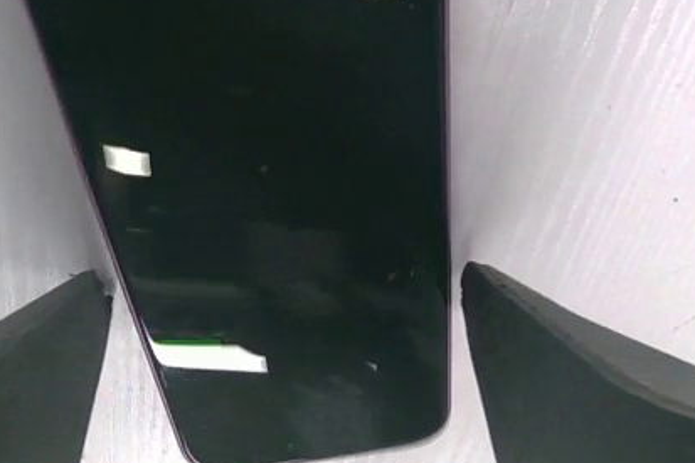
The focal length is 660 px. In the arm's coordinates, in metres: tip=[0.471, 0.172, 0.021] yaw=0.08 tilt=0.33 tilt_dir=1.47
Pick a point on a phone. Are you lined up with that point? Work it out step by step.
Phone: at (238, 7)
Going straight down, the gripper lands at: (283, 278)
Error right in the image ≈ -0.007 m
Error up in the image ≈ 0.063 m
Image right, in the arm's axes = (cos(yaw), sin(yaw)) = (cos(0.08), sin(0.08)) = (0.997, 0.080)
Image up, in the arm's axes = (-sin(yaw), cos(yaw)) = (-0.080, 0.997)
Move = error right * image right + error up * image up = -0.007 * (0.997, 0.080) + 0.063 * (-0.080, 0.997) = (-0.012, 0.062) m
Goal = tip + move = (0.471, 0.172) + (-0.012, 0.062) = (0.459, 0.234) m
Length of the move = sqrt((-0.012)^2 + 0.062^2) = 0.063 m
Lined up (within 0.02 m)? 0.063 >= 0.02, so no
